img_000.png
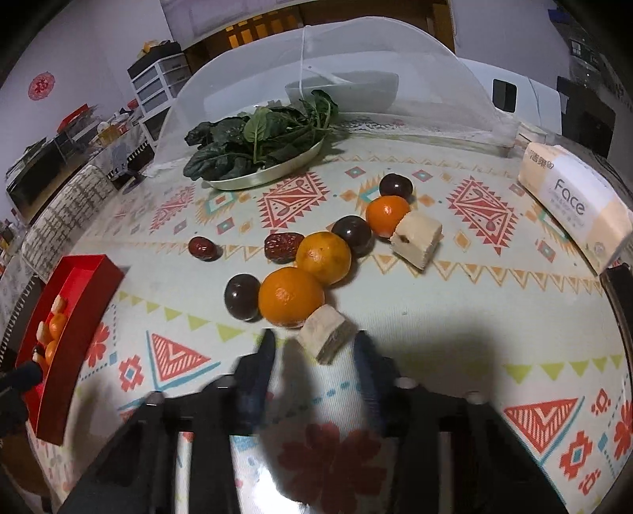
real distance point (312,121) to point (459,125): 19.0 centimeters
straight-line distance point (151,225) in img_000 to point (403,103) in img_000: 38.2 centimeters
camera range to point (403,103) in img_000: 25.5 centimeters
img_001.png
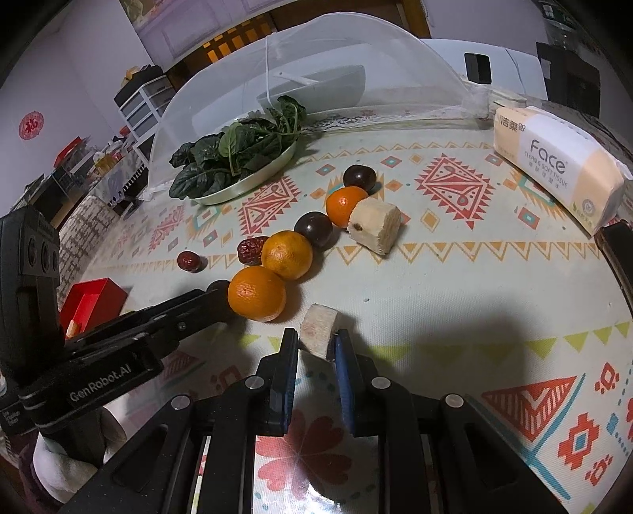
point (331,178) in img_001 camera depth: 23.0 centimeters
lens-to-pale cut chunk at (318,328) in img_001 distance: 11.5 centimeters
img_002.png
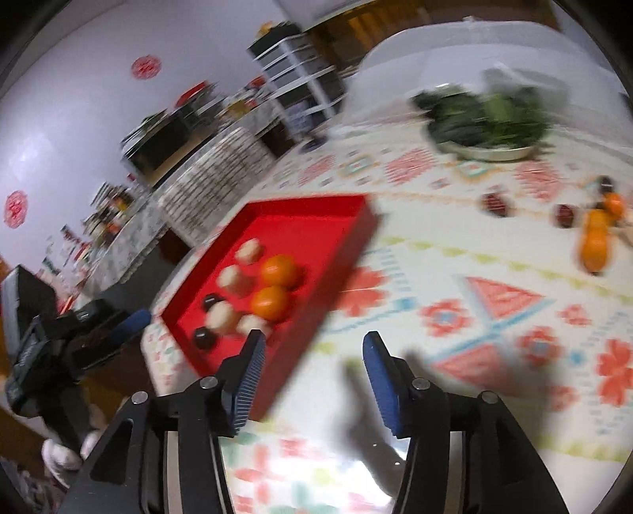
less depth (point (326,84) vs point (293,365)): Point (293,365)
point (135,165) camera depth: 93.1 centimeters
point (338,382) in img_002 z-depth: 16.6 centimeters
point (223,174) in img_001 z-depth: 26.5 centimeters
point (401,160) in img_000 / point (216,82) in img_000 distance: 41.0 centimeters
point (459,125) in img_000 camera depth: 22.6 centimeters
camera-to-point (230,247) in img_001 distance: 21.6 centimeters
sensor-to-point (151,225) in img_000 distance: 27.3 centimeters
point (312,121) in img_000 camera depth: 24.3 centimeters
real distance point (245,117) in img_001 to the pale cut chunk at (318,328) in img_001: 49.9 centimeters
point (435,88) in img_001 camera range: 20.9 centimeters
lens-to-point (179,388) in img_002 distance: 24.0 centimeters
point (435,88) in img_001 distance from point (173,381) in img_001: 41.1 centimeters
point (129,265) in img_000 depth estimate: 22.9 centimeters
